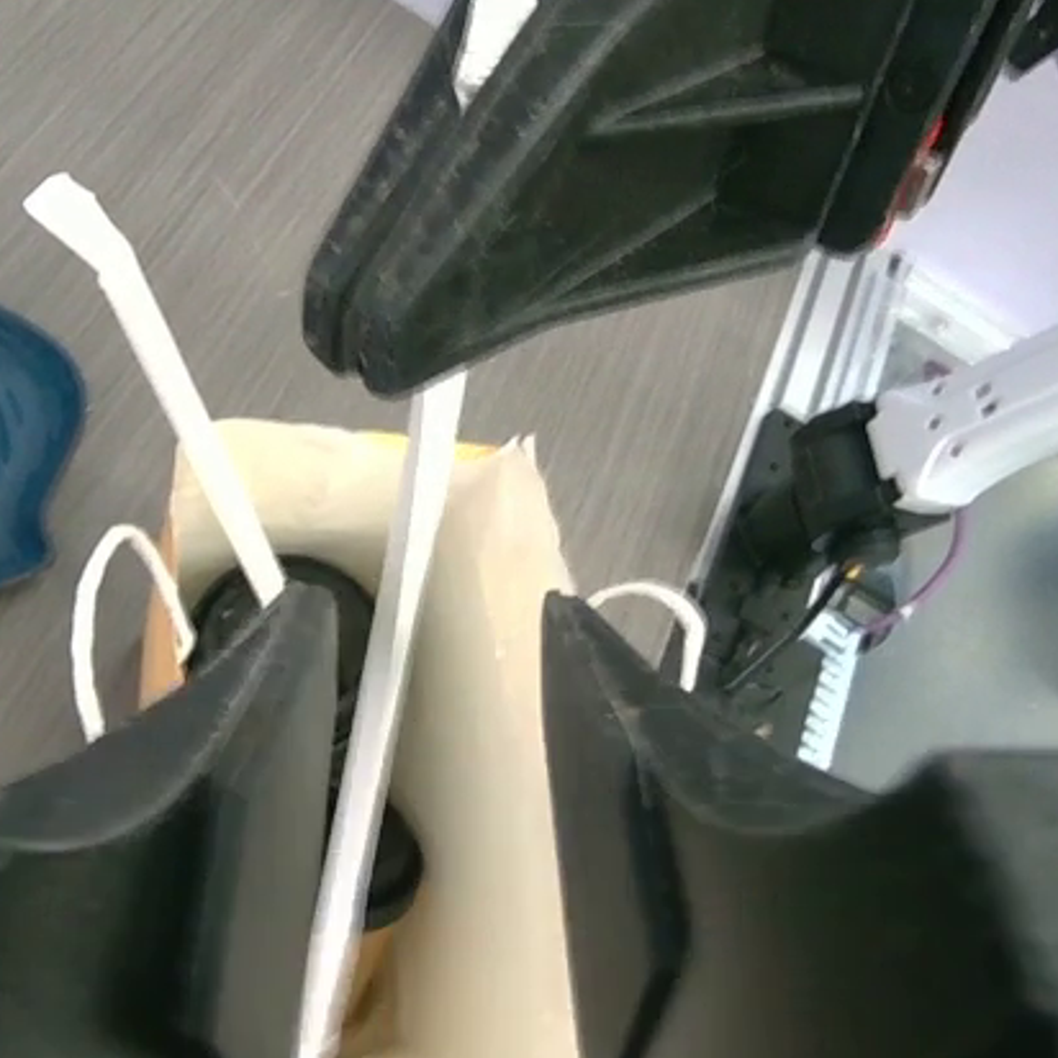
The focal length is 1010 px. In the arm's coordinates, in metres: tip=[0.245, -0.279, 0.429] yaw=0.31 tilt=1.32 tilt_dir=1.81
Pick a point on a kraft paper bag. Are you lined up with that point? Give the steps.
Kraft paper bag: at (473, 977)
Spot straight below the gripper: (217, 847)
Error right in the picture ≈ 0.090 m
Error up in the picture ≈ -0.057 m
Picture right, in the arm's axes = (cos(yaw), sin(yaw)) = (cos(0.31), sin(0.31)) = (0.952, 0.305)
Picture up, in the arm's axes = (-sin(yaw), cos(yaw)) = (-0.305, 0.952)
Move = error right × picture right + error up × picture up = 0.090 × (0.952, 0.305) + (-0.057) × (-0.305, 0.952) = (0.103, -0.027) m
Target = tip + move = (0.245, -0.279) + (0.103, -0.027) = (0.348, -0.306) m
Length of the move = √(0.103² + (-0.027)²) = 0.106 m
Lined up (within 0.02 m)? 0.106 ≥ 0.02, so no
